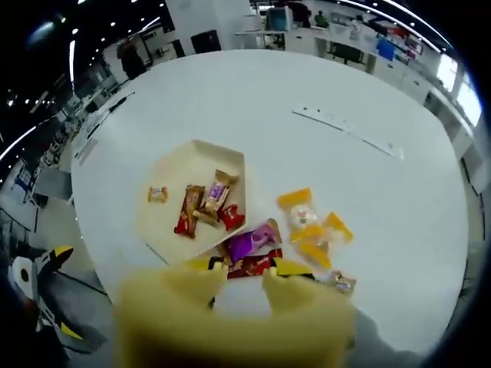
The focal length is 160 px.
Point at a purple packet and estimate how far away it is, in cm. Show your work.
Position in the image: (242, 244)
Edge pixels: (227, 252), (278, 229)
Apparent size = sqrt((278 - 227)**2 + (252 - 229)**2) = 56 px
Real size ~ 7.1 cm
Depth = focal length * real size / apparent size = 160 * 7.1 / 56 = 20.3 cm
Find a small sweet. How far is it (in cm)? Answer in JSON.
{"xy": [186, 224], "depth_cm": 22.0}
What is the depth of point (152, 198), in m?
0.26
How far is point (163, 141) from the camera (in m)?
0.36
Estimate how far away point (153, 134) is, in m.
0.39
